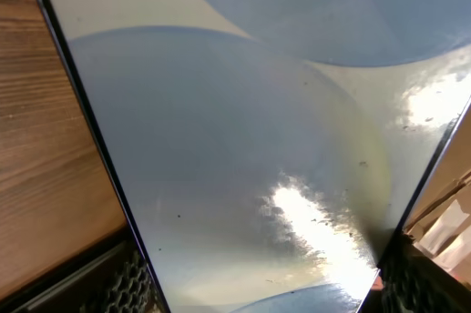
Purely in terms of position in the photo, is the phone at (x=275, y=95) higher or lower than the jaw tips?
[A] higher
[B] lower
A
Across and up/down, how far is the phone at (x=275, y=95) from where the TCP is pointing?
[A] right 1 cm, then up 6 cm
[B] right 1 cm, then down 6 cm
A
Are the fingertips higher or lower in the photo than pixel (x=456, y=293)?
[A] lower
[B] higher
B
